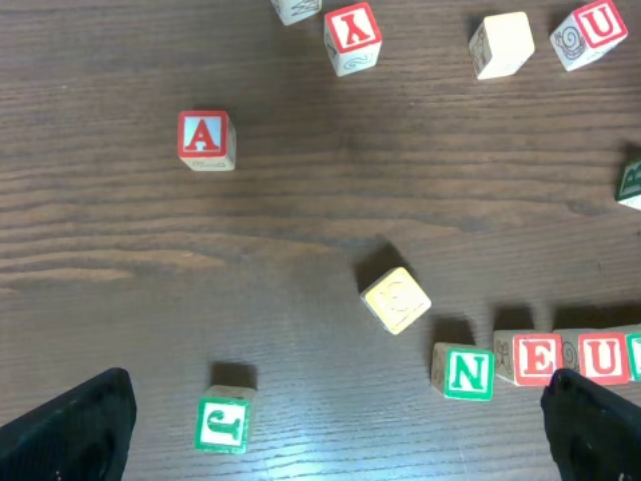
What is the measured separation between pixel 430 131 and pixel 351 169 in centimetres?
6.2

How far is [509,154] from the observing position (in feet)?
0.991

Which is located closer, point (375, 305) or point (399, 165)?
point (375, 305)

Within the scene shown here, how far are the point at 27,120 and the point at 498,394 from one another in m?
0.369

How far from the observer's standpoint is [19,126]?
0.988 feet

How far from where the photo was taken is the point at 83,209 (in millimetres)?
295

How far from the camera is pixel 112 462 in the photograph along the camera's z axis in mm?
90

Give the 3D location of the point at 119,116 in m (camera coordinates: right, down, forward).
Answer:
(-0.138, -0.085, 0.303)

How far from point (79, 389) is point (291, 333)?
0.681 ft

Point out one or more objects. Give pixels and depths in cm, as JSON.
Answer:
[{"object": "green cube", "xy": [223, 424], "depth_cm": 25.0}, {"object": "loose yellow cube", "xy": [395, 301], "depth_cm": 26.0}]

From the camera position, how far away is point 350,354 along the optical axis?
0.285 m

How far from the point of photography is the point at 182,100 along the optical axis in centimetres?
30.4

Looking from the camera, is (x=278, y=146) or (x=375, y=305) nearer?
(x=375, y=305)

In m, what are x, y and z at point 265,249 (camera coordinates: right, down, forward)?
(-0.037, 0.006, 0.292)

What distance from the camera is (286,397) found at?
0.924ft

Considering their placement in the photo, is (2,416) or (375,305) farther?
(2,416)

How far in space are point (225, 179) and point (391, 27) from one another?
16.3cm

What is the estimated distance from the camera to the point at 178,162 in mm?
299
